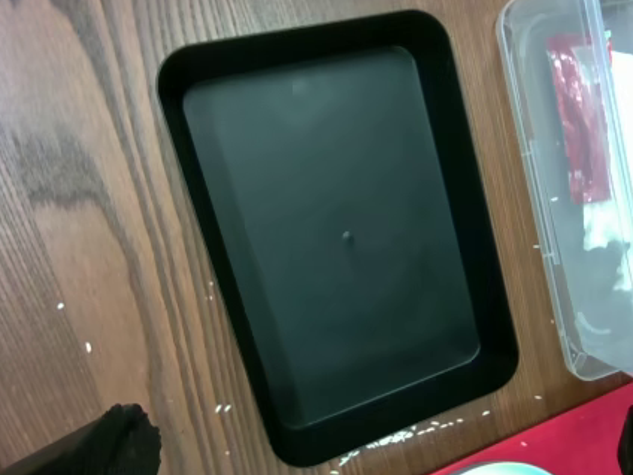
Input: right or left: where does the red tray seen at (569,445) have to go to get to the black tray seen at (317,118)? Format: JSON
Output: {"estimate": "left"}
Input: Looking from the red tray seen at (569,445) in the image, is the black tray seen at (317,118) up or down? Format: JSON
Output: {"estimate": "up"}
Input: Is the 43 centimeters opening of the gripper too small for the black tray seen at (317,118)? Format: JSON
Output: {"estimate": false}
